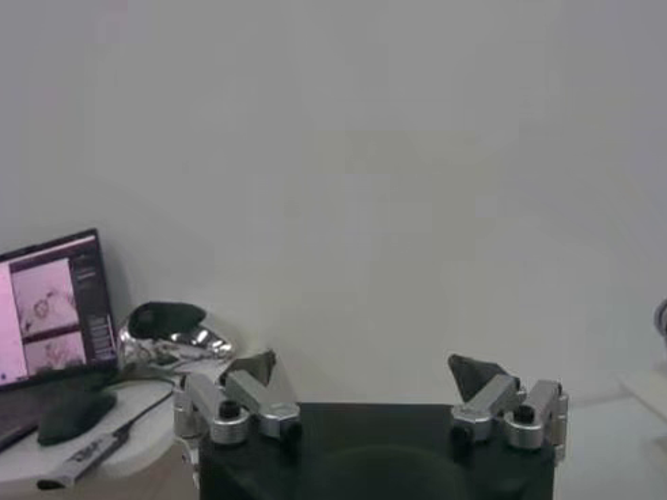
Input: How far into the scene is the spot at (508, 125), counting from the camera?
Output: around 641 millimetres
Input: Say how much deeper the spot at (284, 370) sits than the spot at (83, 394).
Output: around 176 millimetres
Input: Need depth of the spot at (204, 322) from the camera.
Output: around 709 millimetres
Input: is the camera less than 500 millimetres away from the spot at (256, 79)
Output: no
